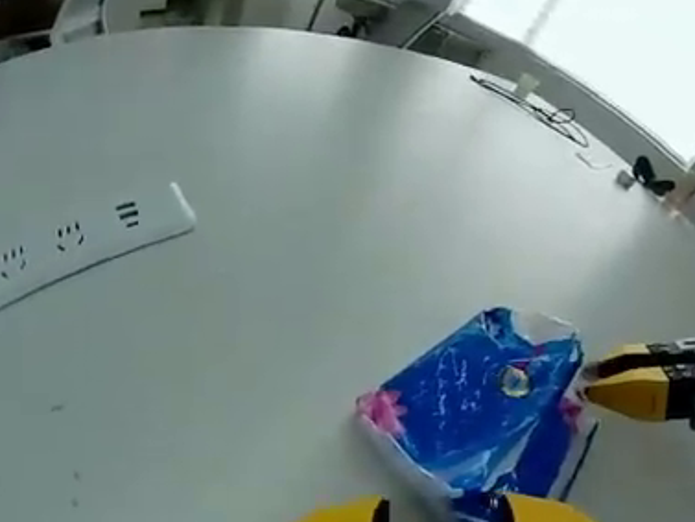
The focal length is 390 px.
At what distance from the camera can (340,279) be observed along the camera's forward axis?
23.2 cm

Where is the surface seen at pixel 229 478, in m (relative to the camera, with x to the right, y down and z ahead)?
(-0.051, 0.081, 0.132)

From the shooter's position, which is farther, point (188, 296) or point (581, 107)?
point (581, 107)

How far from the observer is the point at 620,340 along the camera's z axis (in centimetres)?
28.0

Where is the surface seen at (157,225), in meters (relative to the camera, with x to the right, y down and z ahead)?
(-0.120, -0.026, 0.222)

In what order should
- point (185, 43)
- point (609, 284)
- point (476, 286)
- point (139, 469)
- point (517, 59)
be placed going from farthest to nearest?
point (517, 59) → point (185, 43) → point (609, 284) → point (476, 286) → point (139, 469)

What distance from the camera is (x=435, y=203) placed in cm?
34.0

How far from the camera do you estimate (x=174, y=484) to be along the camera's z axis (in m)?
0.123

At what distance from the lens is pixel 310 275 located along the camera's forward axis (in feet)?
0.747

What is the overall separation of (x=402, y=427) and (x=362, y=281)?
0.102 meters

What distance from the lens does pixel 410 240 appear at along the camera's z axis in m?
0.285

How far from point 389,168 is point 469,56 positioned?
2088 millimetres

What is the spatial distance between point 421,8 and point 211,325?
138.5 centimetres

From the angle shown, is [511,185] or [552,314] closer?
[552,314]

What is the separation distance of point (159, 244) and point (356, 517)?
186mm

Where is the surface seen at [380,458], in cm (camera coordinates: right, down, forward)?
(1.2, 8.6, 15.5)

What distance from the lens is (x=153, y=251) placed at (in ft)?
0.680

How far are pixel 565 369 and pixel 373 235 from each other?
157mm

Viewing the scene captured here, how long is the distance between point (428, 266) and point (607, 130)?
200.9 cm

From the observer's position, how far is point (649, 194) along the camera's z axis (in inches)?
37.58

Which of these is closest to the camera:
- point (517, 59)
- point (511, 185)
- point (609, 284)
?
point (609, 284)

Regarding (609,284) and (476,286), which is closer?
(476,286)

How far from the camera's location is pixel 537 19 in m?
1.792
